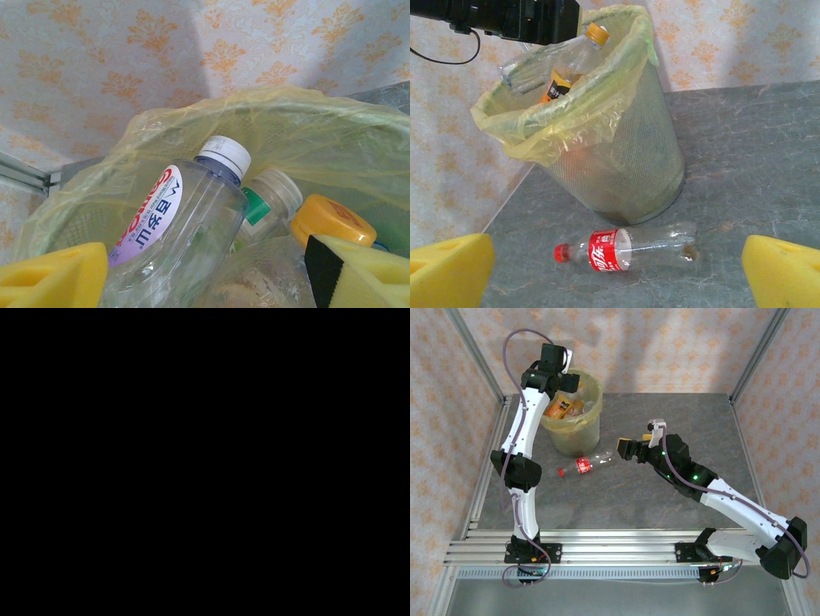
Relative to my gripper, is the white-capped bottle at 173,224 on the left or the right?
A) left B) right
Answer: A) left
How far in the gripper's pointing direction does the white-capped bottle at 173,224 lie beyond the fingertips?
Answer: 0.024 m
